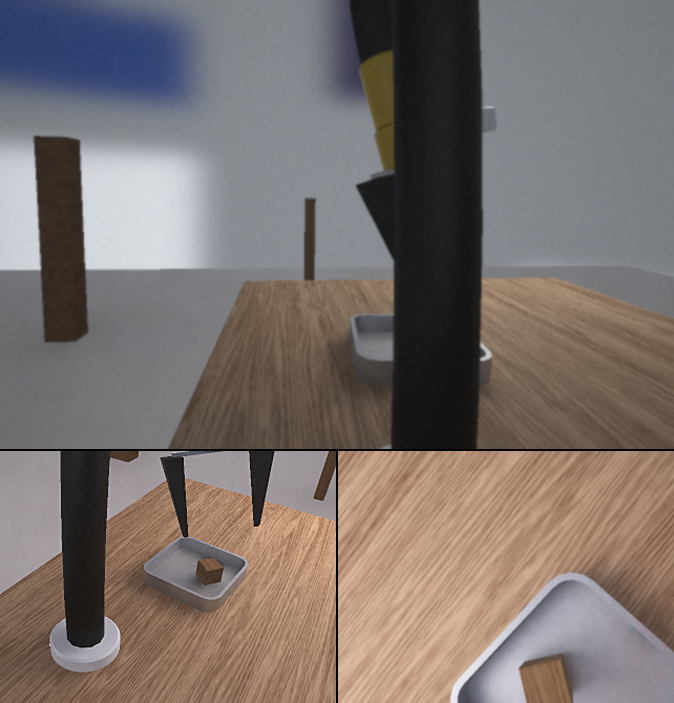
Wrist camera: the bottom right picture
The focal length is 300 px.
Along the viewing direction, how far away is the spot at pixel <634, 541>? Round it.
It's 23 centimeters away.
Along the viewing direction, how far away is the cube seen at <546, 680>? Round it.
It's 20 centimeters away.
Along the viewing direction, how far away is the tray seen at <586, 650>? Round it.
It's 23 centimeters away.
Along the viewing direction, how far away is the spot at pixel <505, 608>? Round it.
It's 25 centimeters away.
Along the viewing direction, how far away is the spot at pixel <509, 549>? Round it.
It's 25 centimeters away.
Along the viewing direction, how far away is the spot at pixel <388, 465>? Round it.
It's 29 centimeters away.
